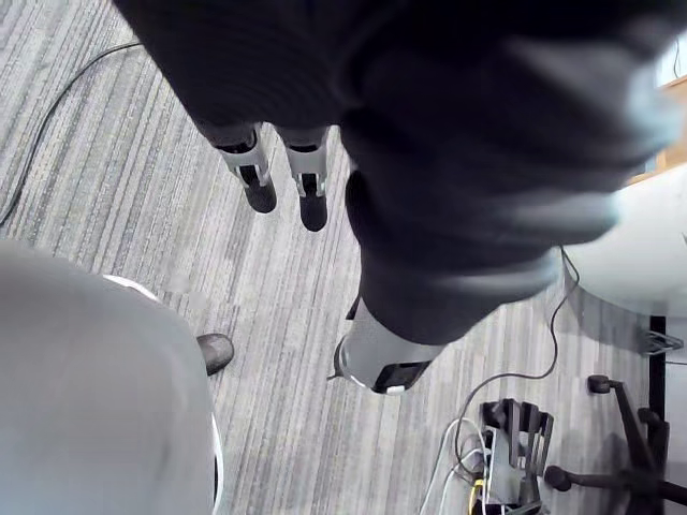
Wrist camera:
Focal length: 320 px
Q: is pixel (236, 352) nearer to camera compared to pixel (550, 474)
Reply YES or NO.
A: YES
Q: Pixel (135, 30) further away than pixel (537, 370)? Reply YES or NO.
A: NO
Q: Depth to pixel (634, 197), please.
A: around 91.2cm
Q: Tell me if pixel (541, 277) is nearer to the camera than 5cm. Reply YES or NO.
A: NO
